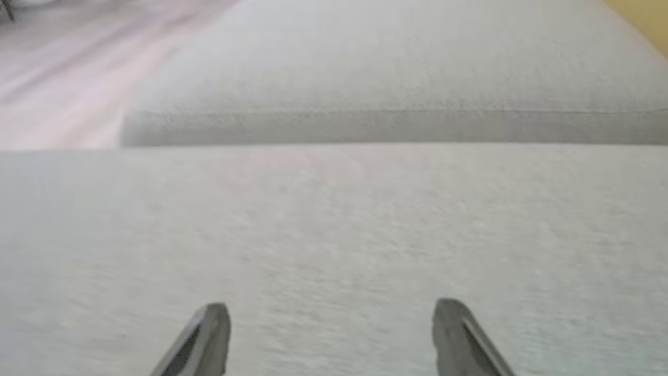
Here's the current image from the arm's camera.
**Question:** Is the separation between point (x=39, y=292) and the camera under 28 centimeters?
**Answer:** yes

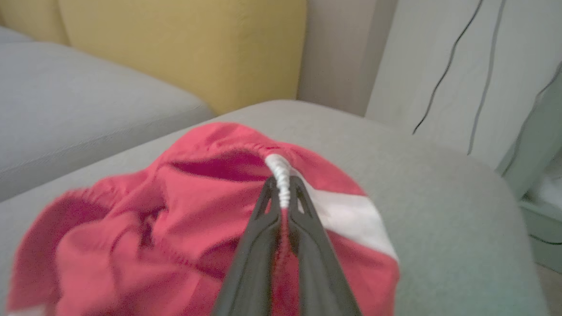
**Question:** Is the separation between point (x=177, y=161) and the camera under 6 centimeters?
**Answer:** no

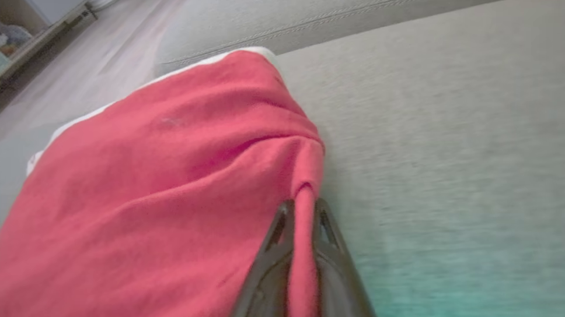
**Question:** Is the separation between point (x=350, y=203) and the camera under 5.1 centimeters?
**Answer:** no

